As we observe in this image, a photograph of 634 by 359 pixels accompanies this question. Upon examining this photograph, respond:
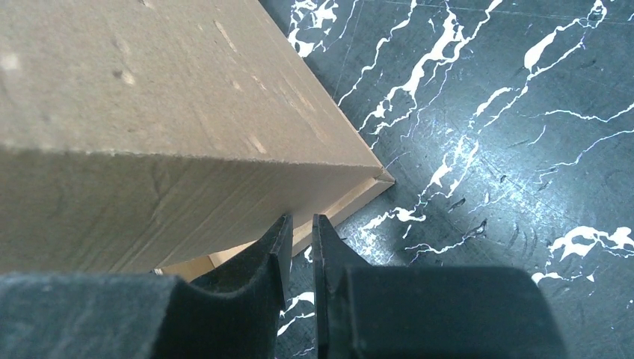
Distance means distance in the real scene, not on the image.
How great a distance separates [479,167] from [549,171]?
0.04 metres

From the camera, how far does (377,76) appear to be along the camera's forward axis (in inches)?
9.90

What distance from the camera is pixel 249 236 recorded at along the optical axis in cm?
14.6

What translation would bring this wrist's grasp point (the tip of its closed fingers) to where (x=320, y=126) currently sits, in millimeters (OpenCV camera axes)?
(9, -46, 12)

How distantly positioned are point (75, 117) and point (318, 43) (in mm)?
240

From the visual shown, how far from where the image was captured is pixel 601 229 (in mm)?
197

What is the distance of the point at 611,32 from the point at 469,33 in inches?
3.18

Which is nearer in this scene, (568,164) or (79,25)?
(79,25)

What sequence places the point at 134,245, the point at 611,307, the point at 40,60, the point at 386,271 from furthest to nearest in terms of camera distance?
the point at 611,307 > the point at 134,245 > the point at 40,60 > the point at 386,271

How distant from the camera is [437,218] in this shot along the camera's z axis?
232mm

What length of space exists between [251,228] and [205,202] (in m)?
0.05

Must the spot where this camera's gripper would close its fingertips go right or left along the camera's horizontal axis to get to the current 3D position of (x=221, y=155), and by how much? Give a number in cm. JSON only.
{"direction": "left", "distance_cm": 1.7}

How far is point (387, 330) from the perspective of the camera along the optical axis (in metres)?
0.03

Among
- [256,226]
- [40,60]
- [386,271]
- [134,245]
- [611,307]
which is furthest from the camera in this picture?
[611,307]

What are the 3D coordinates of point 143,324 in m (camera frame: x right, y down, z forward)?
(-0.016, 0.013, 0.030)

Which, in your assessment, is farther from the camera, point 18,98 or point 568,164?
point 568,164

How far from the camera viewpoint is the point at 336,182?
16.6 centimetres

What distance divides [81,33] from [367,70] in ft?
0.69

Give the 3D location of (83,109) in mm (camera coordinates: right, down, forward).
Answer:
(-45, -14, 62)

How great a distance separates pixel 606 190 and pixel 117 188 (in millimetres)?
255

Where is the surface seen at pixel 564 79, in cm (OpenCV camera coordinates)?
(15.9, -6.6, 20.6)

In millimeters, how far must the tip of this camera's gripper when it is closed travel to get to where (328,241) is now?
46

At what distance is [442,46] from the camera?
23.4cm

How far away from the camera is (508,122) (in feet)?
0.71

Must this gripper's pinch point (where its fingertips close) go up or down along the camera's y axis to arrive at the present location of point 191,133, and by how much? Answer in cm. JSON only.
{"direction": "up", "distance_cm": 3.0}

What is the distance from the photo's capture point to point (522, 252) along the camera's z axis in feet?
0.70
